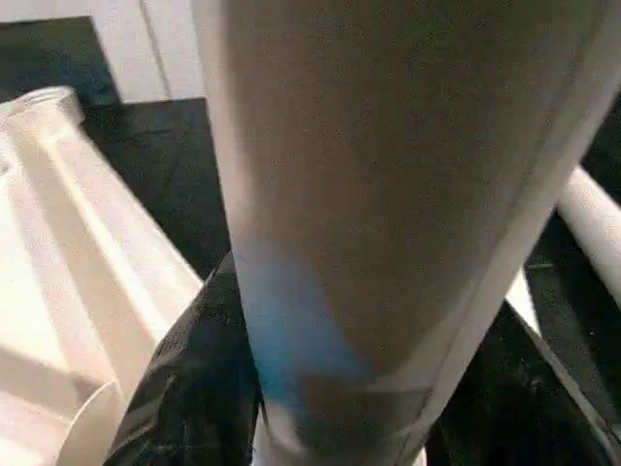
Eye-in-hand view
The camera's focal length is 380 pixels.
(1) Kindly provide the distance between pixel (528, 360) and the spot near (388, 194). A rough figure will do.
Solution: About 4cm apart.
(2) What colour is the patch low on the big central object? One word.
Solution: Blue
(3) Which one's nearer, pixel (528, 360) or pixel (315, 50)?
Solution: Pixel (315, 50) is closest.
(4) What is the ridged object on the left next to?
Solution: It is next to a big, blurry, tapered object in the middle of the view.
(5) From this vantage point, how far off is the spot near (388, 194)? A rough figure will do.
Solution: The camera is 4cm from the spot near (388, 194).
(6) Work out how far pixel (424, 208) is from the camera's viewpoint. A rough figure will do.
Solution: Looks like 4cm.
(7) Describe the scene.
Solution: A large, blurry, greyish-white tapered object fills the middle of the view, with a blue patch near its lower end and shiny black shapes on either side. A pale ridged object with rounded ends is on the left, and part of a white rod-like object shows at the right edge. The background is mostly dark, with a white panelled area at the top left.
